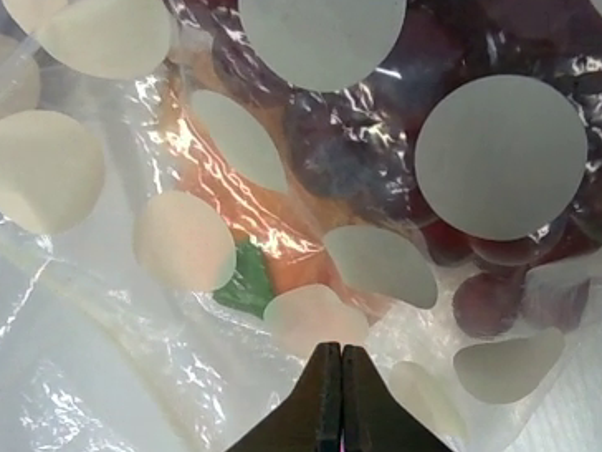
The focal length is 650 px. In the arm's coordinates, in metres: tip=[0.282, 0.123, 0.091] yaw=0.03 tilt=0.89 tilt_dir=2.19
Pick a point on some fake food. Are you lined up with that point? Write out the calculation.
Fake food: at (359, 154)
Where the gripper would land if it went straight down: (479, 300)
Error right in the picture ≈ 0.015 m, after correcting for the viewing angle (in raw pixels, the point is left of the landing spot)
Error up in the picture ≈ 0.047 m
Picture right, in the arm's axes = (cos(yaw), sin(yaw)) = (cos(0.03), sin(0.03)) = (1.000, 0.030)
Picture up, in the arm's axes = (-sin(yaw), cos(yaw)) = (-0.030, 1.000)
Move = error right × picture right + error up × picture up = 0.015 × (1.000, 0.030) + 0.047 × (-0.030, 1.000) = (0.014, 0.047) m
Target = tip + move = (0.282, 0.123) + (0.014, 0.047) = (0.296, 0.170) m
Distance to move = √(0.014² + 0.047²) = 0.049 m
Lined up (within 0.02 m)? 0.049 ≥ 0.02, so no
